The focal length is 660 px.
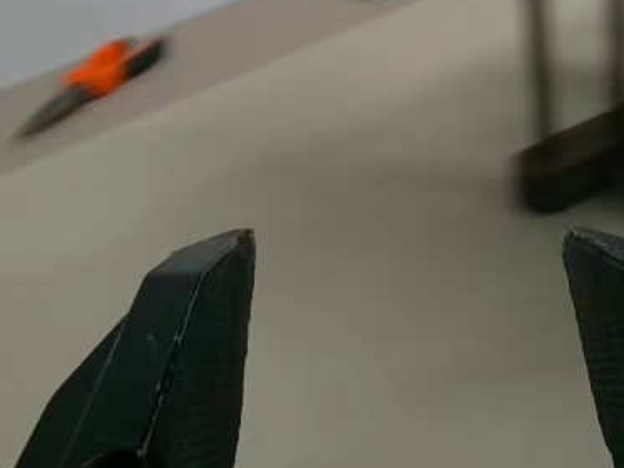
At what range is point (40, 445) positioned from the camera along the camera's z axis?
65mm

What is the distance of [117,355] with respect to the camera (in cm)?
7.0

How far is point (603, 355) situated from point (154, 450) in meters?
0.061

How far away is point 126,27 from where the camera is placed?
610 millimetres

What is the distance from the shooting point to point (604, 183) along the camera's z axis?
260 millimetres

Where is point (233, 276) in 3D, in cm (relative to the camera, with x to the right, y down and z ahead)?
(-1.0, 0.6, 9.2)

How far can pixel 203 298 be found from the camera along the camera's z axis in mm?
77

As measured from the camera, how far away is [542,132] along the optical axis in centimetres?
26.0

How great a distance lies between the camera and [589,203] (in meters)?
0.256

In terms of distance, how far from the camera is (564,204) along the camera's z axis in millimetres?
257

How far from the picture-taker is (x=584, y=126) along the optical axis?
0.274 m

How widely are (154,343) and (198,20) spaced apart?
0.593 m

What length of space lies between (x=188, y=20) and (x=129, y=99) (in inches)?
6.71

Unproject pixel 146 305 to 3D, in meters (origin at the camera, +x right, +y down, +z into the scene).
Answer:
(-0.018, 0.008, 0.075)

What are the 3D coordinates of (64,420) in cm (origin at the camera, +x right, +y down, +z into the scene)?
(-2.4, 1.8, 6.6)
